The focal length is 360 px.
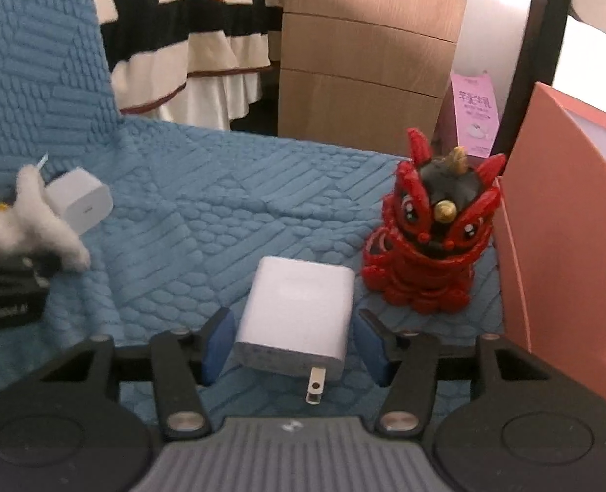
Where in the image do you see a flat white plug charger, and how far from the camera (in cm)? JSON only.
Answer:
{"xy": [298, 314], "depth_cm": 18.2}

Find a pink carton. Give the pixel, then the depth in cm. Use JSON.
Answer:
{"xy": [477, 113], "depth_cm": 100.3}

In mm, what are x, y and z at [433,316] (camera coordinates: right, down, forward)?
(82, 45, 215)

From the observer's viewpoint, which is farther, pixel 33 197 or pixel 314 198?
pixel 314 198

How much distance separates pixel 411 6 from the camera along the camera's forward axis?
656 millimetres

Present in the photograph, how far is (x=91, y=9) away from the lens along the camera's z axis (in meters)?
0.256

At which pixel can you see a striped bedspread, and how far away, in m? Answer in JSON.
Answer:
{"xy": [190, 25], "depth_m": 0.513}

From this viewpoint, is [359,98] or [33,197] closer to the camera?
[33,197]

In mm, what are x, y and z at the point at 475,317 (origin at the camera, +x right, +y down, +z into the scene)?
(111, 47, 212)

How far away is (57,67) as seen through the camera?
0.808 ft

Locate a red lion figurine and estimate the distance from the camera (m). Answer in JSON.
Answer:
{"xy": [435, 240], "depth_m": 0.181}

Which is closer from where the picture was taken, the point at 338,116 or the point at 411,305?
the point at 411,305

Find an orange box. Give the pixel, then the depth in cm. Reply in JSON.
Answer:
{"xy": [582, 231], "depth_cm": 13.5}

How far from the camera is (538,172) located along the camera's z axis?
7.81 inches

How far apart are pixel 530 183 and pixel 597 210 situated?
90mm

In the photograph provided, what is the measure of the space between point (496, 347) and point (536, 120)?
0.681 ft

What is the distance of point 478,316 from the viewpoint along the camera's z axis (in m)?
0.212

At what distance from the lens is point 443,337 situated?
20.5 centimetres

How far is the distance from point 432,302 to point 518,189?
10.9cm

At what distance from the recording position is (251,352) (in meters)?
0.174

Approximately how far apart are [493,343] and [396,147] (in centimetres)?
92.4

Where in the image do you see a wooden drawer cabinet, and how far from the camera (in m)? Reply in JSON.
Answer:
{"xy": [366, 59], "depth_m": 0.779}

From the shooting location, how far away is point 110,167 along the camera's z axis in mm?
302
